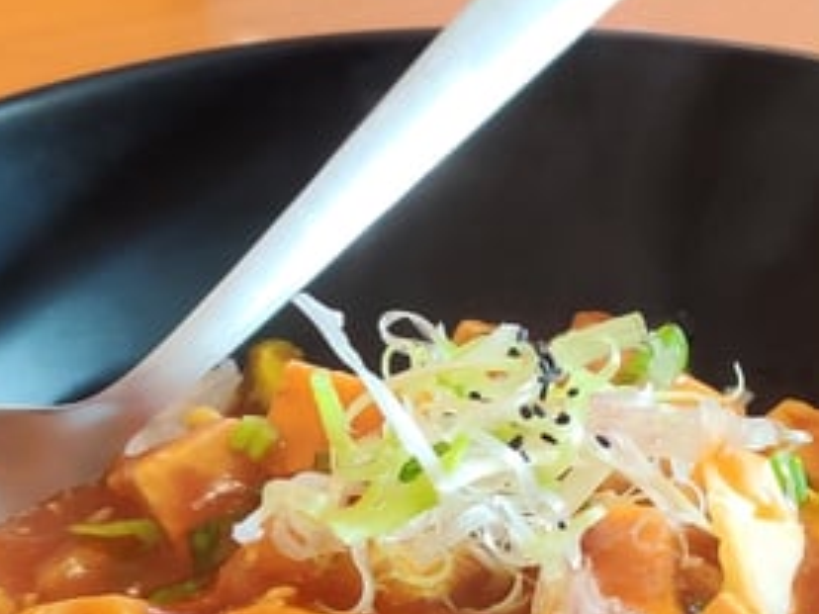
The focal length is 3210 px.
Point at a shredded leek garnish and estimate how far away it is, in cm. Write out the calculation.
Location: (500, 452)
Edges: (238, 529), (773, 422)
Size in pixels = sqrt((773 - 238)**2 + (529 - 422)**2) = 546 px
Physical size ~ 5.7 cm
Distance from the camera = focal length * physical size / size in pixels = 3210 * 5.7 / 546 = 33.5 cm
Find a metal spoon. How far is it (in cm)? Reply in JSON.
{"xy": [57, 446], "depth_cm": 36.1}
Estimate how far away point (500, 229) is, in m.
0.387
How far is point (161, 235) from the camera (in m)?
0.376
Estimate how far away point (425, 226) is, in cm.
38.6
